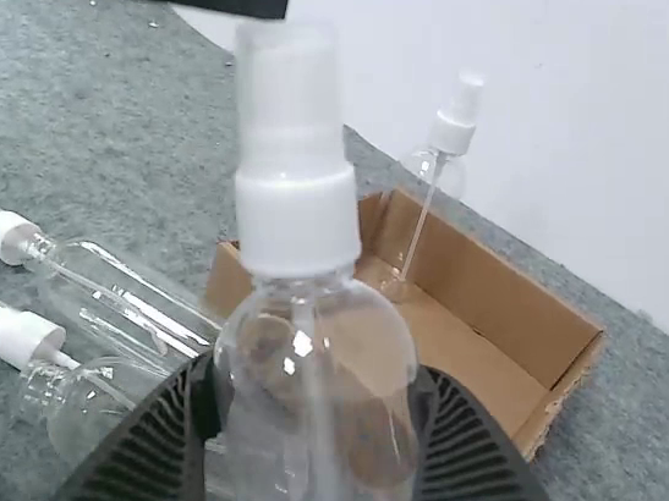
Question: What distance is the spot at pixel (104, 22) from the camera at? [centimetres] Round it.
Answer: Maybe 58 cm.

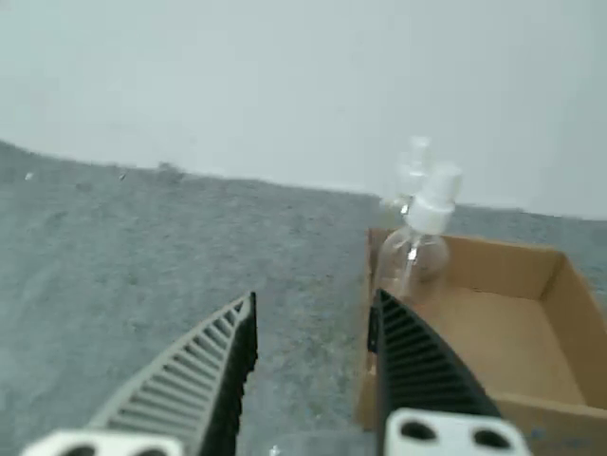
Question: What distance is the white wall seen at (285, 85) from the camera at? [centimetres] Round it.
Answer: Maybe 45 cm.

